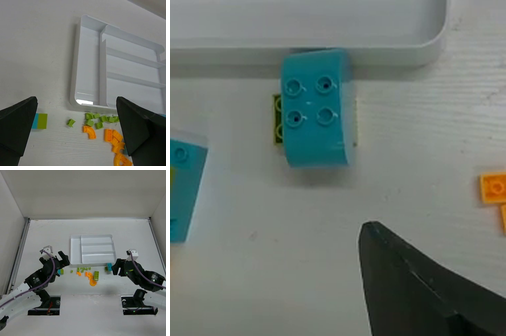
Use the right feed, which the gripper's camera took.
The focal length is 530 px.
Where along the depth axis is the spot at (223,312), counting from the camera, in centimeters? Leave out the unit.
32.6
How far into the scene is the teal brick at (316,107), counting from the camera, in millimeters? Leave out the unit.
266
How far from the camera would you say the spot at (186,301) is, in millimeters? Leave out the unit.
330
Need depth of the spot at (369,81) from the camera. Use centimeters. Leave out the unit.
32.2
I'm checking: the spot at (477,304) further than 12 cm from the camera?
no
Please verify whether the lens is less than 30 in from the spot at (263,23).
yes
